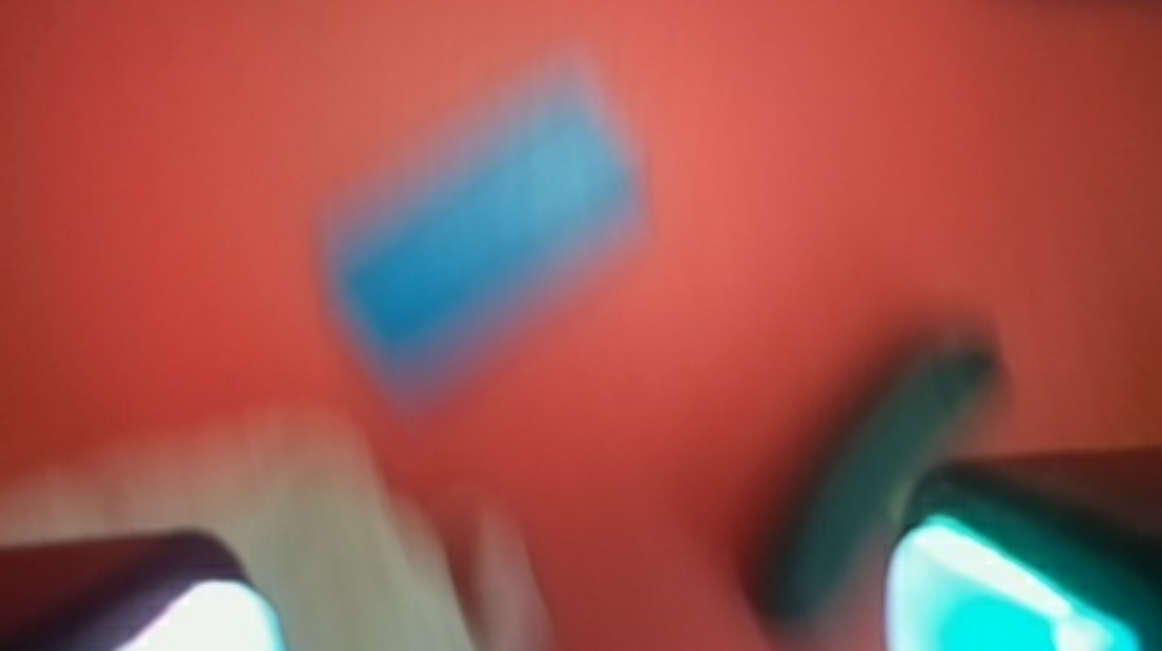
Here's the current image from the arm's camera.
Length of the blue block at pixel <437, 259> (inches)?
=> around 3 in
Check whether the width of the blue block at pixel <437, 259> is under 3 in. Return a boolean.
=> true
